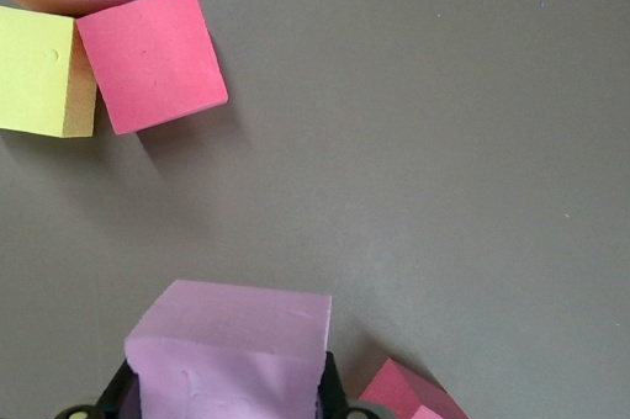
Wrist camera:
**Question:** Taking depth into account, what's the distance between the yellow block at (14,65) and the pink block at (151,52)? Use a full sentence.
**Answer:** The distance of the yellow block at (14,65) from the pink block at (151,52) is about 6.8 cm.

**Question:** 10 cm wide hole, the pink block at (151,52) pass or not
**Answer:** Yes.

**Question:** What is the depth value of the yellow block at (14,65)? Use a full sentence.
**Answer:** Along the camera's viewing axis, the yellow block at (14,65) is 23.5 cm out.

